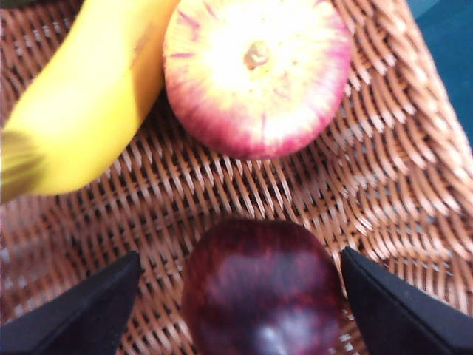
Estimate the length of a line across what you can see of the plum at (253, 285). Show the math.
Real span ≈ 5.5 cm
Endpoints: (184, 285), (340, 285)
Span in pixels = 340 − 184 = 156 px
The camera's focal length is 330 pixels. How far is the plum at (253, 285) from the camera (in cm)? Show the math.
Depth = focal length × real span ÷ span in pixels = 330 × 5.5 ÷ 156 = 11.6 cm
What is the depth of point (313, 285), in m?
0.111
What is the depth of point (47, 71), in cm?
11.3
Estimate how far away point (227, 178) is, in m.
0.173
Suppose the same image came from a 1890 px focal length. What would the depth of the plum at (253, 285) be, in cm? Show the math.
Depth = focal length × real span ÷ span in pixels = 1890 × 5.5 ÷ 156 = 66.6 cm
